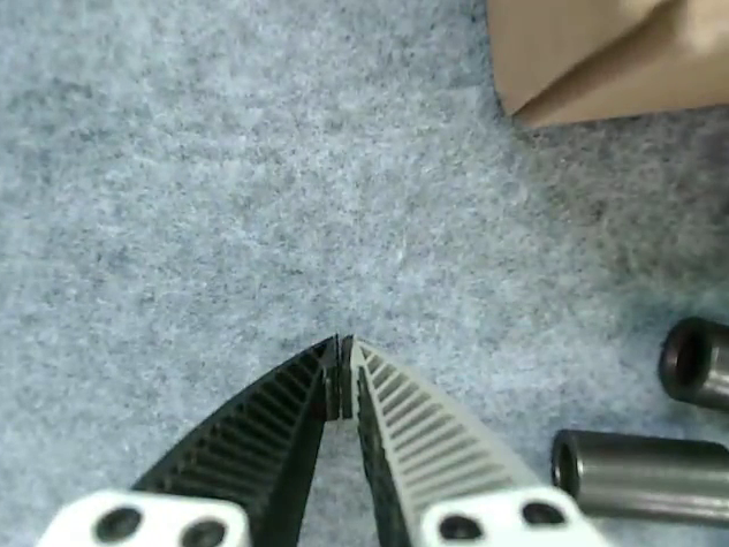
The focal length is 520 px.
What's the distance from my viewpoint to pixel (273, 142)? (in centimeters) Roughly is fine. 12 centimetres.
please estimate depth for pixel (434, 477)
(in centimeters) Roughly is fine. I'd estimate 8 centimetres.
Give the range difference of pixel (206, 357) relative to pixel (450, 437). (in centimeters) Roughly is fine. Around 4 centimetres, I think.
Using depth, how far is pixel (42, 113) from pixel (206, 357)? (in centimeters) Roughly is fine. I get 7 centimetres.
